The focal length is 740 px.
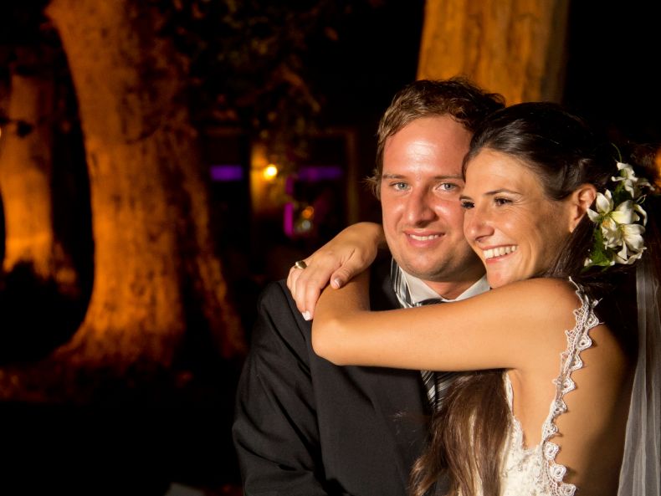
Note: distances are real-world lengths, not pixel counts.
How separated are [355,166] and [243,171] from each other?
2006 mm

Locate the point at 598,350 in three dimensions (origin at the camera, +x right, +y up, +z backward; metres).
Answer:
(0.67, -0.26, -1.84)

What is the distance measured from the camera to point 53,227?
28.3 feet

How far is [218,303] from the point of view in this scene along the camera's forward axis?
6.20 m

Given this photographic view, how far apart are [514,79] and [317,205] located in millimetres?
7387

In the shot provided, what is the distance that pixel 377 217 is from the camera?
341 centimetres

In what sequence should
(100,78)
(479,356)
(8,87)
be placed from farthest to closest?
(8,87), (100,78), (479,356)

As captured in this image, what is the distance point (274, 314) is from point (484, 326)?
73 cm

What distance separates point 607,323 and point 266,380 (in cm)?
99

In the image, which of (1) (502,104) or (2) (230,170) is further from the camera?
(2) (230,170)

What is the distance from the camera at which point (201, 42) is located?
6.70 m

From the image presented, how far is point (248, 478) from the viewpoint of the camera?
2.14m

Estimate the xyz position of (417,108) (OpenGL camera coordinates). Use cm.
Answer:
(29, 46, -240)

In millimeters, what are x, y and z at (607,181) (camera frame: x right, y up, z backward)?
(753, 180, -2008)

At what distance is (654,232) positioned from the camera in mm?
2098

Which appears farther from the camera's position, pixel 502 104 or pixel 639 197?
pixel 502 104

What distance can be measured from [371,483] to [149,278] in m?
4.05

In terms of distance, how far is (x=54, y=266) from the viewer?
8.27 metres

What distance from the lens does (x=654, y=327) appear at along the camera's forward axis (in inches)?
77.9

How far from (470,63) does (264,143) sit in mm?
4844

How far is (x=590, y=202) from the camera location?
6.54 feet

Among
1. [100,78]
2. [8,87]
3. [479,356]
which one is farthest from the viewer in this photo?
[8,87]

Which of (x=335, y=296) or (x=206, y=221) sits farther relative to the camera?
(x=206, y=221)
